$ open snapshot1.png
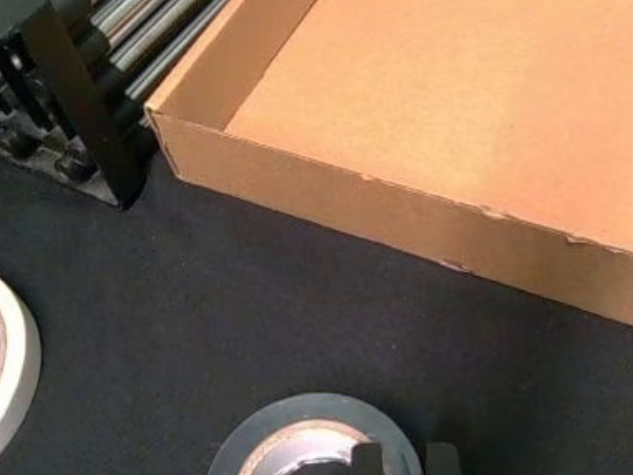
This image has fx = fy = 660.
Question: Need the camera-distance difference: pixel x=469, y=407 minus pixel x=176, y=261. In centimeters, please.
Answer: -4.9 centimeters.

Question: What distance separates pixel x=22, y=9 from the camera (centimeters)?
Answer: 19.8 centimeters.

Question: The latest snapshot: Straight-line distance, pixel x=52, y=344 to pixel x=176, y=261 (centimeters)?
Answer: 5.1 centimeters.

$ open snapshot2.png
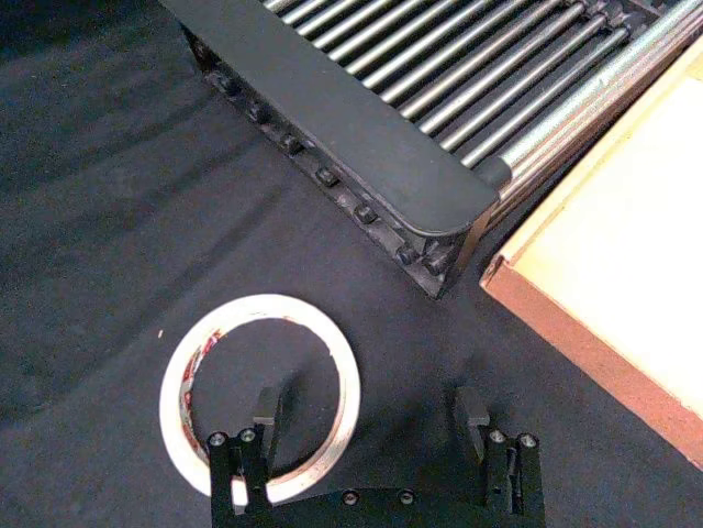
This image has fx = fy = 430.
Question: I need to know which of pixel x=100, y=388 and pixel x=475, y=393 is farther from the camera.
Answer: Pixel x=100, y=388.

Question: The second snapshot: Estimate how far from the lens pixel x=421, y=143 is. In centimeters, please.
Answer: 15.1 centimeters.

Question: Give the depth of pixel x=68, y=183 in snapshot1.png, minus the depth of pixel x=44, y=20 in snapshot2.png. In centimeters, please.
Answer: -5.5 centimeters.

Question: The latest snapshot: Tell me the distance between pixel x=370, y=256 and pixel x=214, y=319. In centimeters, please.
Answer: 8.6 centimeters.

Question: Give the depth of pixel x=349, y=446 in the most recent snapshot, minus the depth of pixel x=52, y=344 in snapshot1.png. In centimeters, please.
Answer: -3.9 centimeters.

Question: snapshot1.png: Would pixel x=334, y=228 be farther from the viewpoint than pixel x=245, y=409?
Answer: Yes.

